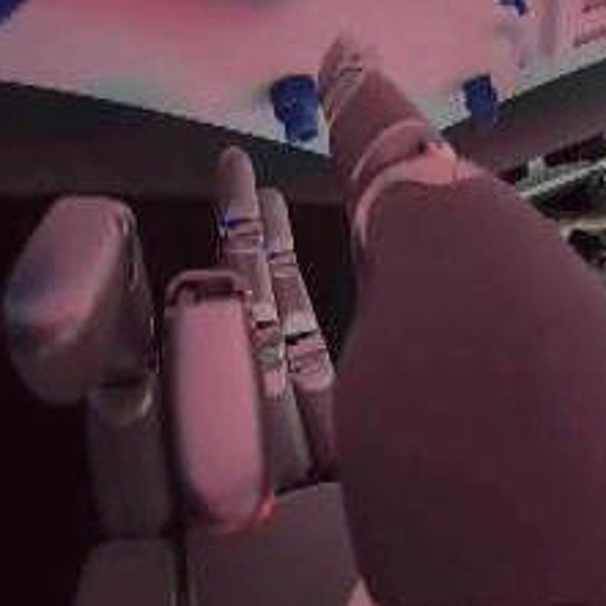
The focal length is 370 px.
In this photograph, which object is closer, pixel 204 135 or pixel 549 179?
pixel 204 135

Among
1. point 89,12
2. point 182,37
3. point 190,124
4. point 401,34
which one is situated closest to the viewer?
point 89,12

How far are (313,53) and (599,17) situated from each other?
0.154 meters

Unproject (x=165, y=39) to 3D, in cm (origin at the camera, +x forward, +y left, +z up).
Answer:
(11.4, 5.1, 7.2)

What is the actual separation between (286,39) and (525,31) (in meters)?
0.130

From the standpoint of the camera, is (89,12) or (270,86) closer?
(89,12)

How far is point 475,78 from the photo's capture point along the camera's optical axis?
19.8 cm

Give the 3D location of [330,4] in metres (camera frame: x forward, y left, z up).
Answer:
(0.119, -0.007, 0.088)

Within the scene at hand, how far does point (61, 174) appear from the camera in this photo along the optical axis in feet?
0.604

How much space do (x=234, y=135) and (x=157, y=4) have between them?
11.5 cm

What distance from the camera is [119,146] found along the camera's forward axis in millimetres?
180

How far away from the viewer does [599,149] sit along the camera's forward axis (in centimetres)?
115.3

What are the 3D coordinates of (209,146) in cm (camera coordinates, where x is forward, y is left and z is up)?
(21.4, 5.8, 7.4)

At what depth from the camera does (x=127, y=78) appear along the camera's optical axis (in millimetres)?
127

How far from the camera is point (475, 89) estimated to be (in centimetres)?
19.9

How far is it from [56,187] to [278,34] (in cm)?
15.4

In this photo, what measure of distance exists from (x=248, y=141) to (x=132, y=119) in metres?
0.084

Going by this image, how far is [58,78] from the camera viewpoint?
0.111m

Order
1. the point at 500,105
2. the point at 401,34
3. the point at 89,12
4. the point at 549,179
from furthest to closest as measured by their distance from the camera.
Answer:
the point at 549,179 > the point at 500,105 > the point at 401,34 > the point at 89,12

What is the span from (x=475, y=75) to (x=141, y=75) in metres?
0.189

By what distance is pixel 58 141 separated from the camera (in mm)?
154

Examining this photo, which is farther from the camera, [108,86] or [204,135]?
[204,135]

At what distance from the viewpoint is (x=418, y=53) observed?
0.162 meters
